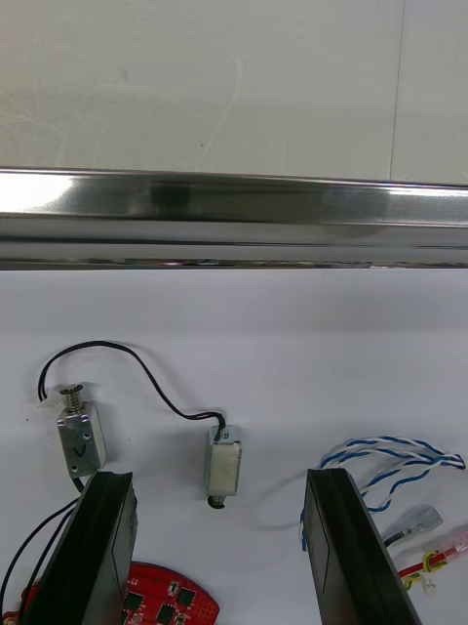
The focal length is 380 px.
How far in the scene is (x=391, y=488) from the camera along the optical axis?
15.1 centimetres

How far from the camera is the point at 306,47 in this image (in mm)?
124

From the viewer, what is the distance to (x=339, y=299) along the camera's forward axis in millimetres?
136

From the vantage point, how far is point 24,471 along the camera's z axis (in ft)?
0.423

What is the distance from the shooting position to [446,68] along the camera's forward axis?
0.131 m

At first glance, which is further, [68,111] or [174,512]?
[174,512]

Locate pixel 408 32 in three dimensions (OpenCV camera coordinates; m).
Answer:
(0.062, -0.091, 0.128)

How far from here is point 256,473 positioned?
141 millimetres

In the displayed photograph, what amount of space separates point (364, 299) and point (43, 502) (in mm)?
133

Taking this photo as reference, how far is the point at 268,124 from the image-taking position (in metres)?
0.126

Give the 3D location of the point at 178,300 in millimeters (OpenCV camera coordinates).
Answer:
(-15, -1, 128)

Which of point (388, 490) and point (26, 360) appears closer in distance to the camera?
point (26, 360)

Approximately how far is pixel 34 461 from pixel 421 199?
14.6 centimetres

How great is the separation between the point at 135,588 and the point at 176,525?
0.087 ft

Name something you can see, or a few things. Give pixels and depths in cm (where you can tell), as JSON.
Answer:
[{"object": "thin black cable", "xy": [149, 376]}, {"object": "metal tray", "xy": [235, 210], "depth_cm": 9.8}, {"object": "round red circuit board", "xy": [145, 601], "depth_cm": 13.9}]

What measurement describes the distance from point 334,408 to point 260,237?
2.87 inches

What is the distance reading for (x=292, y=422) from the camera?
140 mm
